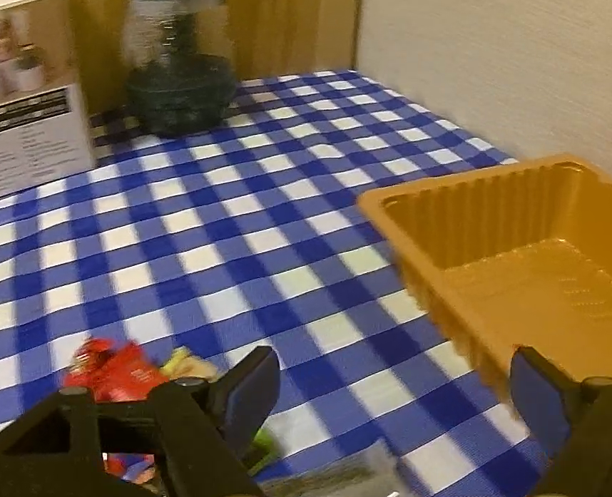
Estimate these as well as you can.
what is distance of pixel column 342, row 442 to the camera 27 centimeters.
Can you tell how much farther the camera is from pixel column 350, row 68 than from pixel column 41, row 437? 68 centimeters.
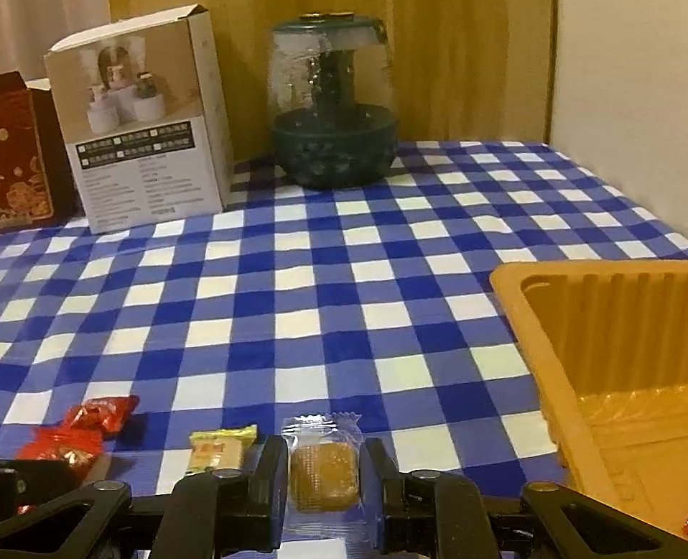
what is distance of pixel column 643, row 85 to the camera 44 centimeters.
